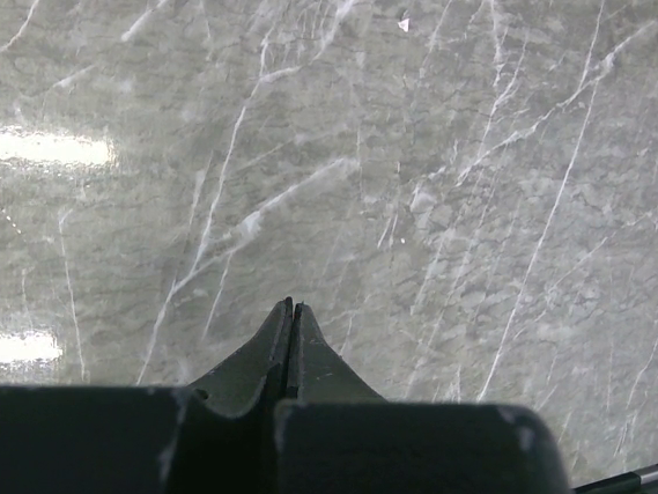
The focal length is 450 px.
Where along the depth axis is pixel (x=283, y=319), counting from the camera?
0.128 m

Which one's nearer, pixel (x=57, y=128) or pixel (x=339, y=14)?
Pixel (x=57, y=128)

Under 0.5 m from the camera, pixel (x=94, y=30)?
Yes

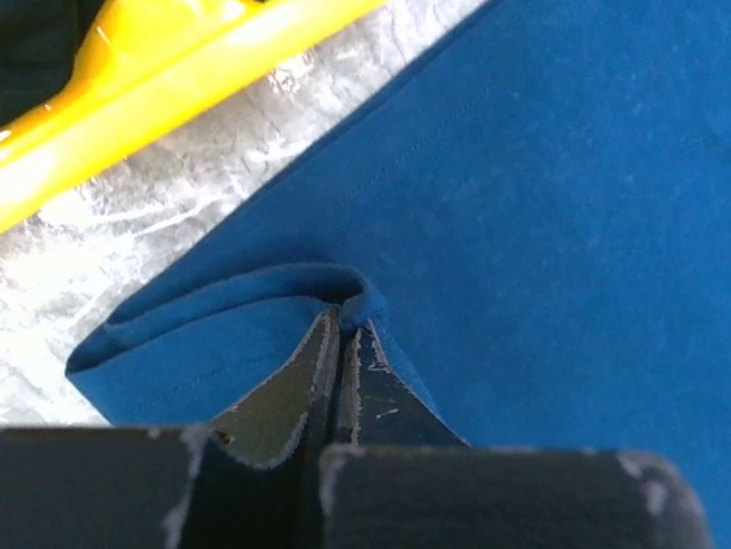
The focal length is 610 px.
Where along the depth axis is pixel (x=367, y=241), counting from the camera?
0.205 m

Which one's nearer, pixel (x=625, y=463) or pixel (x=464, y=176)?
Pixel (x=625, y=463)

Under 0.3 m from the camera, pixel (x=142, y=262)?
Yes

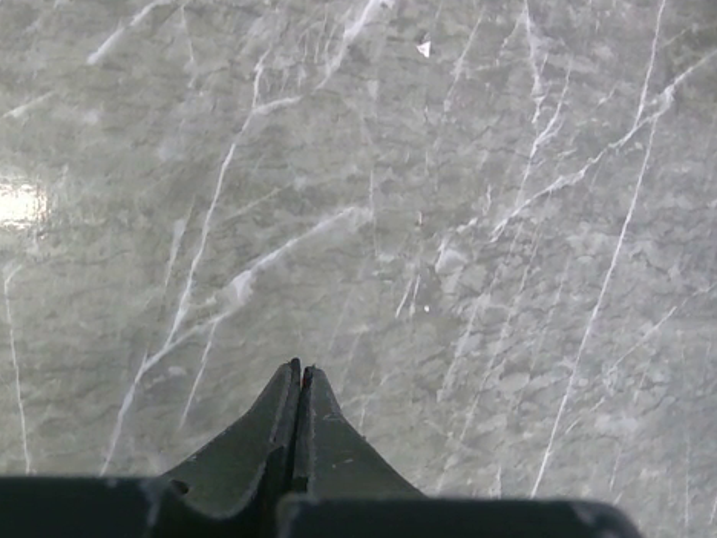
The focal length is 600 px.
Where along the depth axis is pixel (x=691, y=451), counting from the camera?
0.509 m

Which one's nearer, pixel (x=9, y=314) or pixel (x=651, y=0)?
Pixel (x=9, y=314)

Under 1 m from the camera, pixel (x=619, y=397)?
Yes

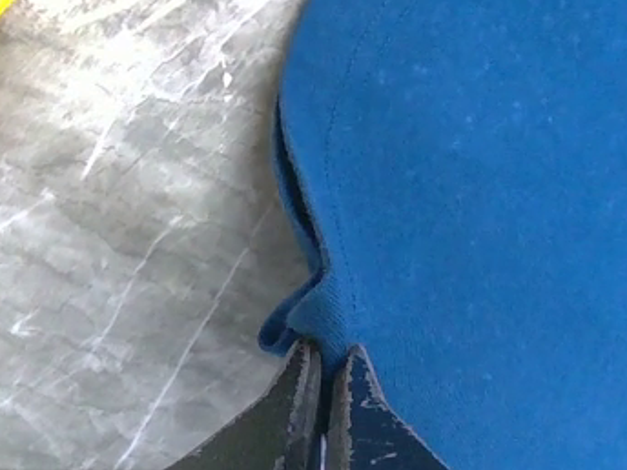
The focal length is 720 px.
Where along the depth axis is pixel (x=520, y=66), counting from the camera?
0.226 m

Which one's nearer, pixel (x=616, y=328) or pixel (x=485, y=124)?
Pixel (x=485, y=124)

Under 0.68 m from the camera, pixel (x=582, y=447)?
Yes

